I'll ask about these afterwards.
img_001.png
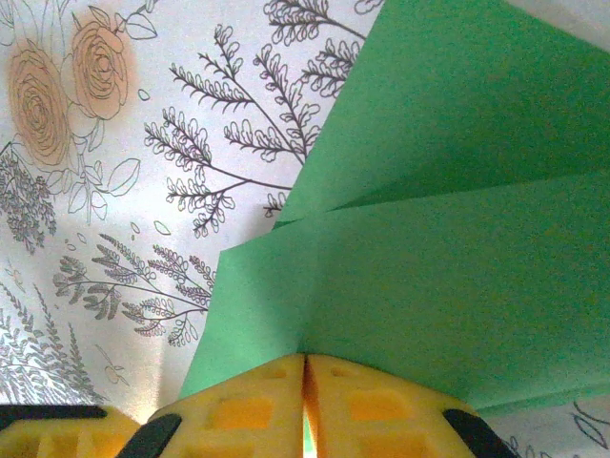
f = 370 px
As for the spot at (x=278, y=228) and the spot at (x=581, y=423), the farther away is the spot at (x=278, y=228).
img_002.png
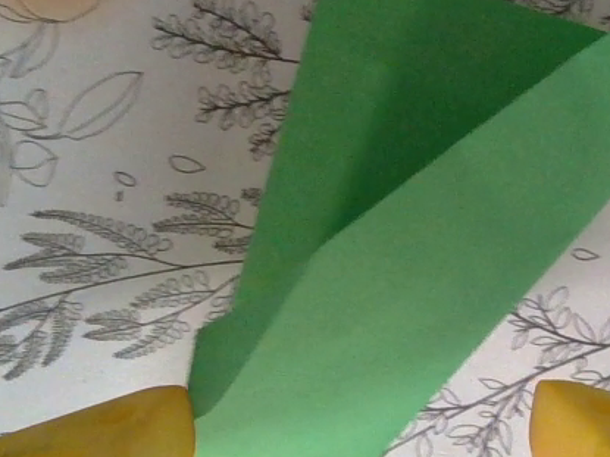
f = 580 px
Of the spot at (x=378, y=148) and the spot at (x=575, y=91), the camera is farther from the spot at (x=378, y=148).
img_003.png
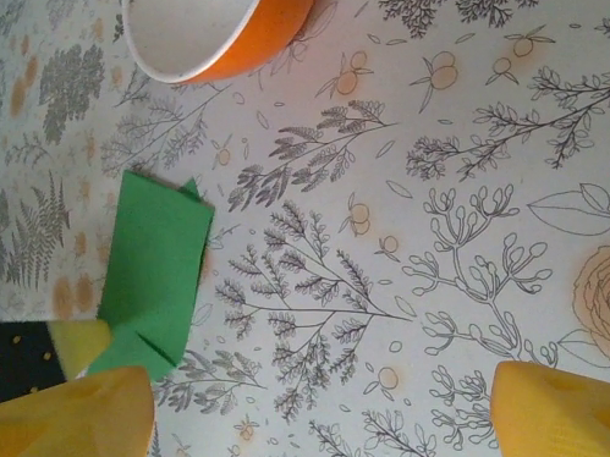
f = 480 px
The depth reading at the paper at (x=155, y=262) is 31.2 cm.
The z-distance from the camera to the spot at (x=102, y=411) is 7.6 cm.
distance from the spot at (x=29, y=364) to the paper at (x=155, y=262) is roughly 9.1 cm
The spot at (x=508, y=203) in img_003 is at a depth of 16.7 cm.
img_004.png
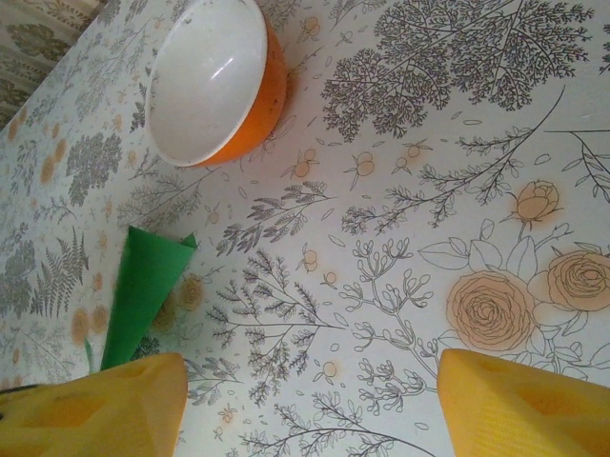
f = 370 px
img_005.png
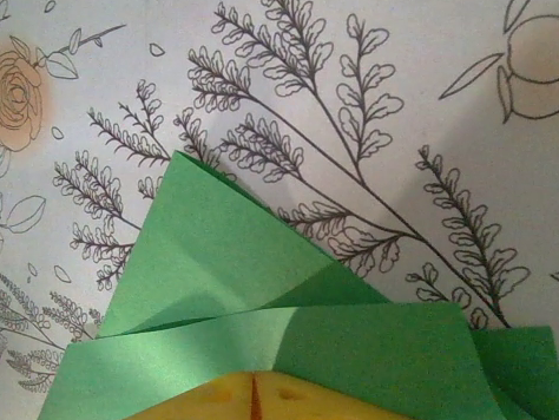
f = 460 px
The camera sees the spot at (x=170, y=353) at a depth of 10.1 cm.
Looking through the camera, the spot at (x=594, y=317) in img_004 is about 15.6 cm away.
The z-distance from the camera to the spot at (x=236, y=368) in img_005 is 9.3 cm.
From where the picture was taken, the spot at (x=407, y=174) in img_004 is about 21.1 cm away.
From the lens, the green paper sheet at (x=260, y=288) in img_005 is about 8.8 cm away.
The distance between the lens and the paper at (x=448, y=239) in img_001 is 6.7 cm.
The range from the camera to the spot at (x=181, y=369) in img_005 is 10.1 cm.
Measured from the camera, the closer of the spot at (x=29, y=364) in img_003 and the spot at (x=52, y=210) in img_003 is the spot at (x=29, y=364) in img_003.
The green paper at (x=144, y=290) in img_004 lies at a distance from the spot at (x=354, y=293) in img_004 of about 21.0 cm.
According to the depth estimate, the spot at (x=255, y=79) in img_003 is 25.6 cm from the camera.
